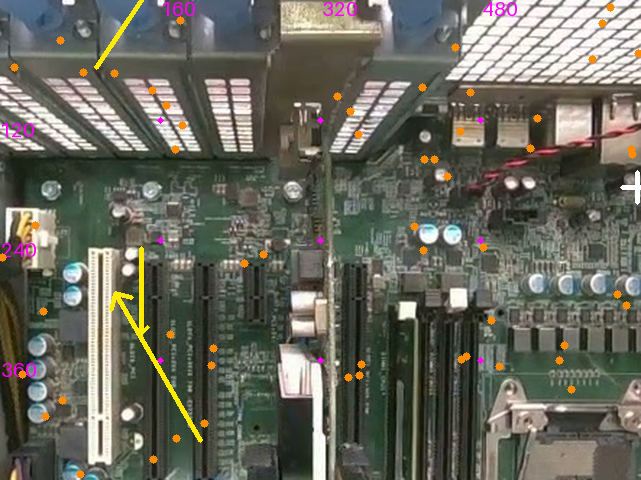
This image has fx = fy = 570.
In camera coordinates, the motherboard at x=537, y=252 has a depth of 24.7 centimeters.
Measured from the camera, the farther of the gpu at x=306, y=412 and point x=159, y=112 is point x=159, y=112.
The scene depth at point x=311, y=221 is 23.5 centimeters.
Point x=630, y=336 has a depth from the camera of 24.5 centimeters.
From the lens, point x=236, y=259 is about 23.5 centimeters away.
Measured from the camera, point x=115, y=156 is 22.9 centimeters away.
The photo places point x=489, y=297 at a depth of 22.7 centimeters.
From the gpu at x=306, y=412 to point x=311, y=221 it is 11.1 centimeters.
